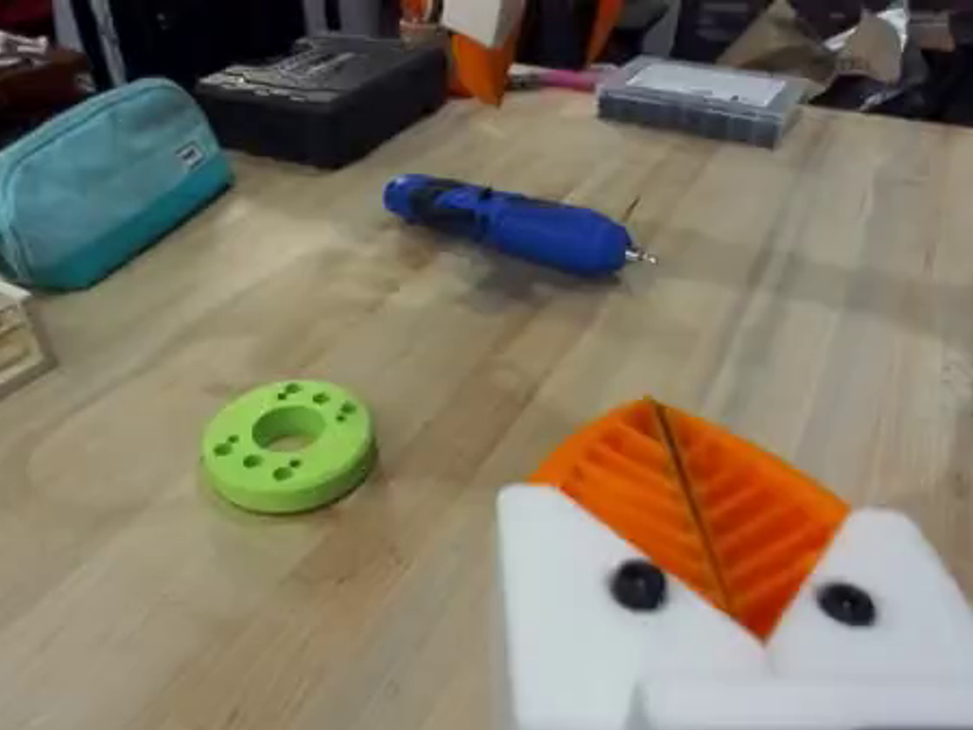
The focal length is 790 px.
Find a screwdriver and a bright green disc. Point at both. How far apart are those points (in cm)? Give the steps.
Screwdriver: pixel (563, 237), depth: about 55.6 cm
Bright green disc: pixel (287, 437), depth: about 43.7 cm
Gap across the image: about 21.5 cm
Depth gap = 55.6 - 43.7 = 11.9 cm
Total distance = sqrt(gap across the image^2 + depth gap^2) = sqrt(21.5^2 + 11.9^2) = 24.6 cm
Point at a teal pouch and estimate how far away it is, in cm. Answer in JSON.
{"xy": [85, 192], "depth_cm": 57.1}
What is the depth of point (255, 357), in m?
0.503
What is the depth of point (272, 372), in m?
0.490
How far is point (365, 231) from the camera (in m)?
0.640
